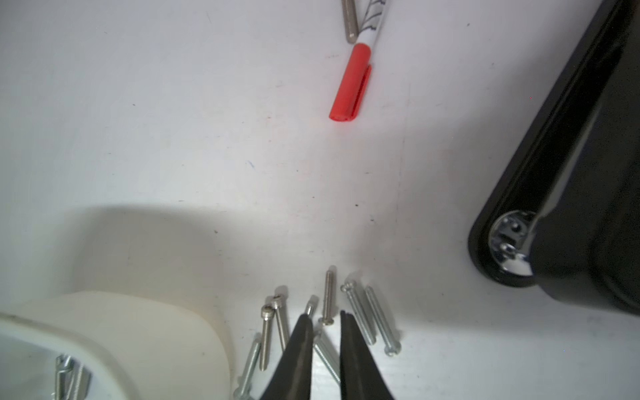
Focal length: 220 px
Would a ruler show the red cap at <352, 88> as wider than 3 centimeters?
No
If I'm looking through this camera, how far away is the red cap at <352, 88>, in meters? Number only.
0.126
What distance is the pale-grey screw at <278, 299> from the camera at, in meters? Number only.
0.133
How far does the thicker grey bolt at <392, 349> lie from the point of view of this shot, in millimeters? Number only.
119
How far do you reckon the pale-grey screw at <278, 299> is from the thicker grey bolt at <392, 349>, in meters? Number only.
0.067
